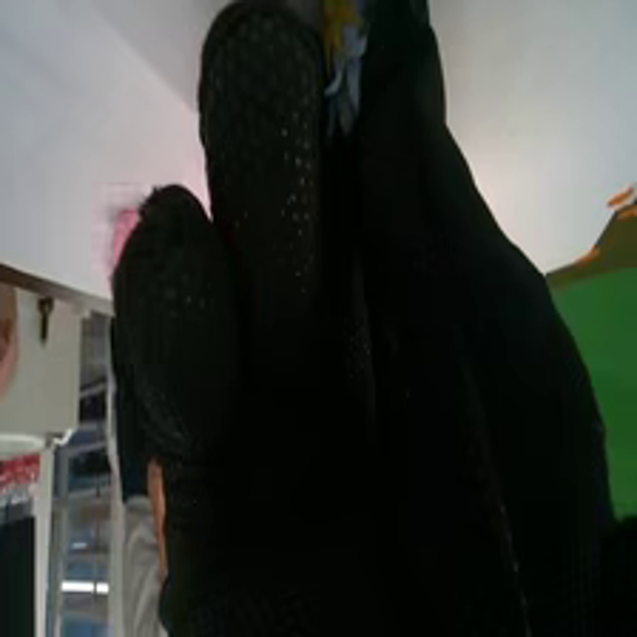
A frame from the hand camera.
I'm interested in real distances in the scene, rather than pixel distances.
Straight-line distance, the point at column 15, row 243 to the point at column 115, row 115? No need to be exact.

The distance is about 0.09 m.

How far are the point at column 46, row 203 and the point at column 573, row 49 from each other? No need to be exact.

I'd say 0.21 m.

From where this photo was taken, how far away is the point at column 123, row 69? No need to be exact.

The camera is 0.10 m from the point at column 123, row 69.

Which lies at a shorter distance from the camera: the point at column 46, row 203 or the point at column 112, row 123?

Going with the point at column 112, row 123.

I'd like the distance from the camera to the point at column 15, row 243. No need to be exact.

About 0.15 m.

The point at column 115, row 115 is how far from the camera? No need to be exact.

Looks like 0.11 m.

depth from camera for the point at column 513, row 44
No need to be exact.

That's 0.11 m.

What's the range from the camera to the point at column 573, row 49? No need to be exact.

About 0.11 m.

